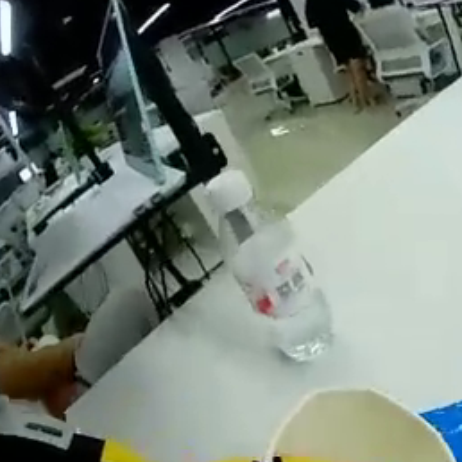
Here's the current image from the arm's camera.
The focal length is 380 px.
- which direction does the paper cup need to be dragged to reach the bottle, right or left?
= left
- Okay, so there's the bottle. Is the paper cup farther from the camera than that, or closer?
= closer
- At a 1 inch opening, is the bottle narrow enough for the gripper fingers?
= No.
